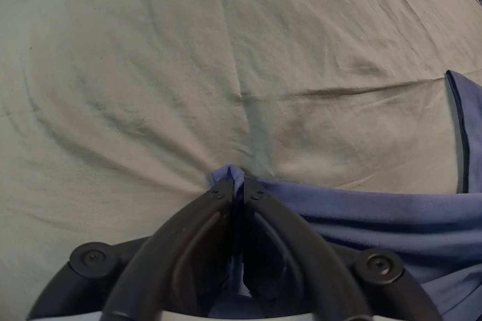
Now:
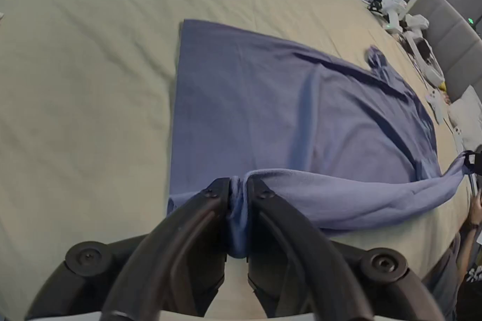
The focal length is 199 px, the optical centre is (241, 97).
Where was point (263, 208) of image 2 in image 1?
on the gripper
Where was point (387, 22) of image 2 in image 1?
out of view
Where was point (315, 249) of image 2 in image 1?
on the gripper
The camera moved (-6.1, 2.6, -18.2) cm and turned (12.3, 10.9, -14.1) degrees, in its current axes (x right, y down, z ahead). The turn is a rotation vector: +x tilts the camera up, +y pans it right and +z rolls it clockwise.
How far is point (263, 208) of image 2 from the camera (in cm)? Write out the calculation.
In image 1: it moves with the camera, so can't triangulate
Depth by eye ≈ 7.5 cm
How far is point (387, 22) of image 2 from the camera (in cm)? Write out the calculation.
In image 1: out of view, so can't triangulate
Depth by eye ≈ 78.1 cm
